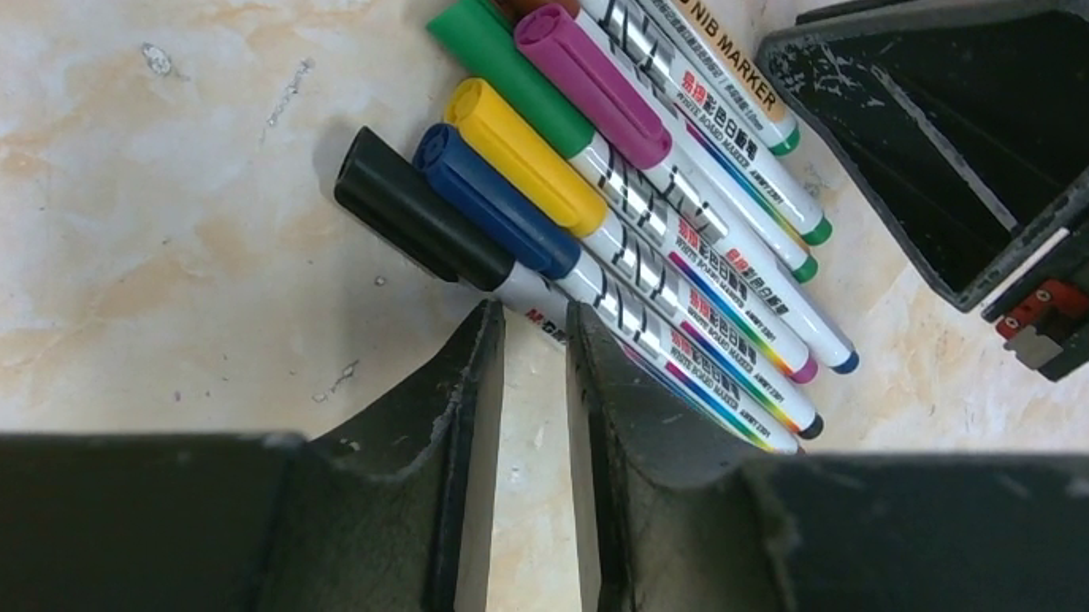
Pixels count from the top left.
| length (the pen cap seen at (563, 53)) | 4.3 cm |
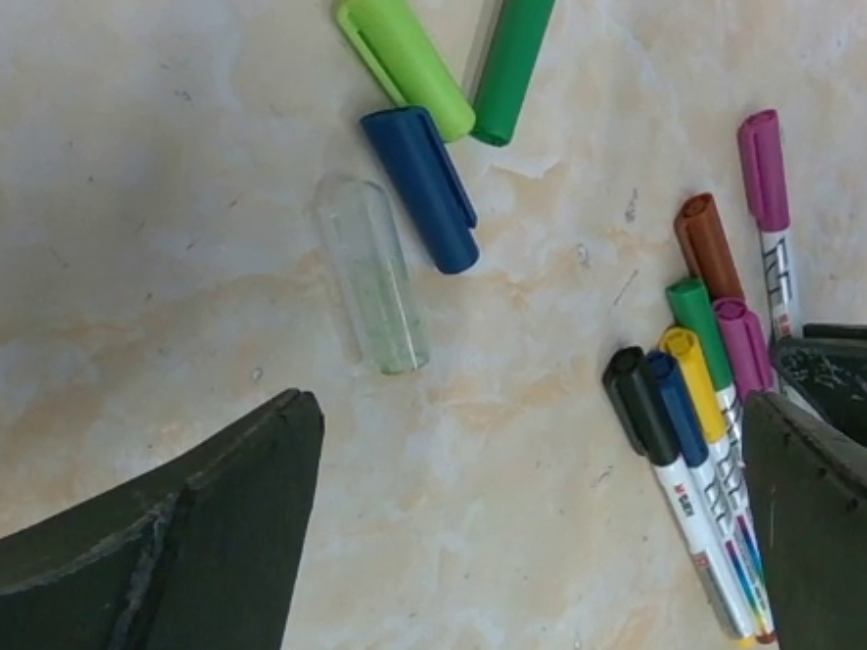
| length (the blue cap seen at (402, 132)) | 4.0 cm |
